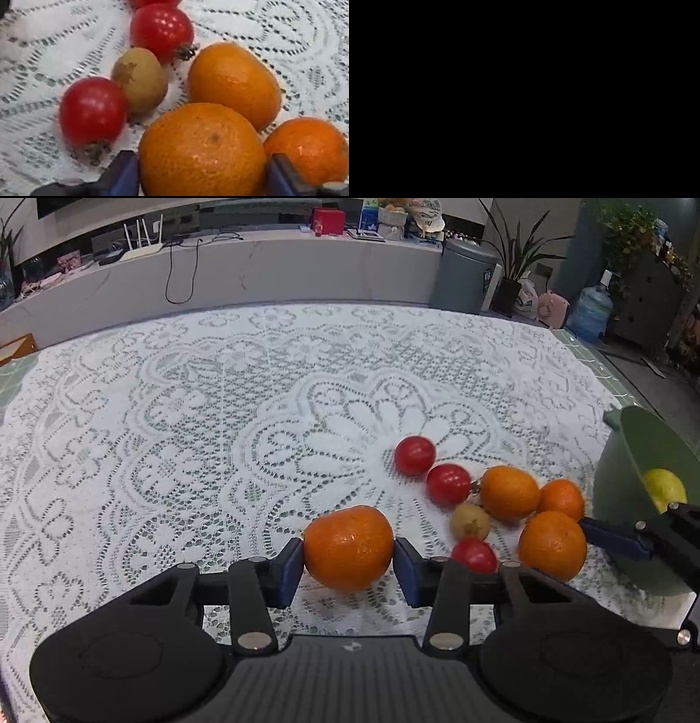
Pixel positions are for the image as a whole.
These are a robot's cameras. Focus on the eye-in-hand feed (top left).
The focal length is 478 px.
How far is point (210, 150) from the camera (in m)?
0.138
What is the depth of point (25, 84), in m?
0.204
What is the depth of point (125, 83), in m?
0.200
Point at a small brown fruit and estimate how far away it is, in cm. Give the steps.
Position in the image: (140, 76)
Edge pixels: (122, 89), (164, 69)
Span in the image = sqrt((164 - 122)^2 + (89 - 69)^2) = 47 px
Physical span: about 2.0 cm
Depth = focal length * physical span / span in the image = 478 * 2.0 / 47 = 20.3 cm
